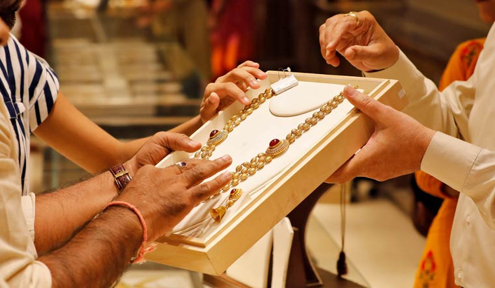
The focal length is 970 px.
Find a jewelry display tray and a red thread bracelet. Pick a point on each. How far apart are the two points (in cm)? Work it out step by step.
Jewelry display tray: at (279, 184), depth ~ 114.5 cm
Red thread bracelet: at (144, 231), depth ~ 110.1 cm
Difference across the image ~ 16.1 cm
Depth difference = 114.5 - 110.1 = 4.4 cm
Straight-line distance = sqrt(difference across the image**2 + depth difference**2) = sqrt(16.1**2 + 4.4**2) = 16.7 cm
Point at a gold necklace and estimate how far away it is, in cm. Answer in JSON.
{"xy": [260, 157], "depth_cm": 123.5}
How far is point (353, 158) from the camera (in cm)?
122.3
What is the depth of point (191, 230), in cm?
117.3
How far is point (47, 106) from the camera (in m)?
1.46
